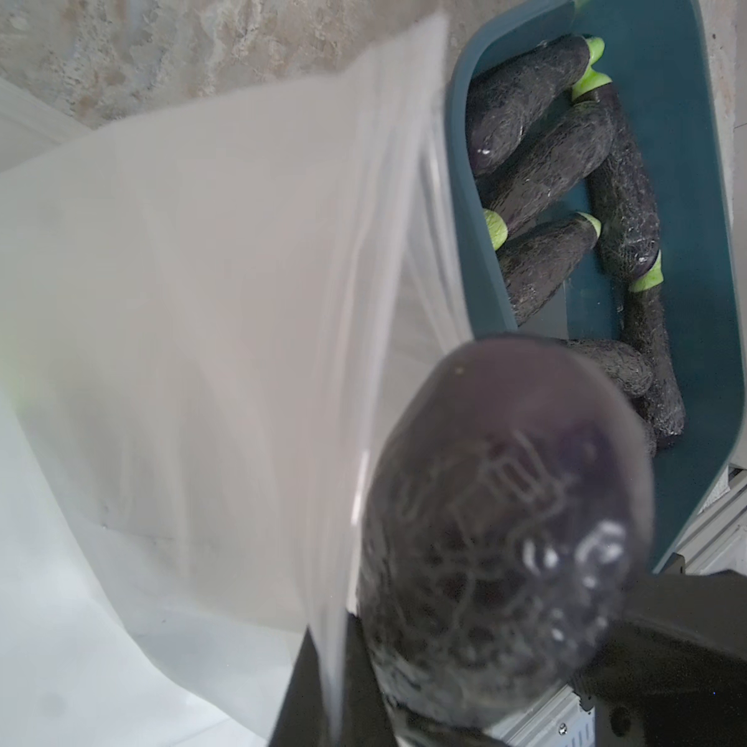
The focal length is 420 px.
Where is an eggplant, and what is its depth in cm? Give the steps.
Position in the image: (540, 258)
Edge pixels: (518, 236), (565, 279)
Size in the image = sqrt((565 - 518)^2 + (279 - 236)^2) = 64 px
Actual size ≈ 4.6 cm
Depth = focal length * actual size / size in the image = 420 * 4.6 / 64 = 30.2 cm
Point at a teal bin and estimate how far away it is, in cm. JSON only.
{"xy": [656, 58], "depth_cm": 29.5}
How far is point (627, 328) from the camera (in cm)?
37.7
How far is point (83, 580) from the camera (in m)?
0.185
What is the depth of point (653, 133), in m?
0.323
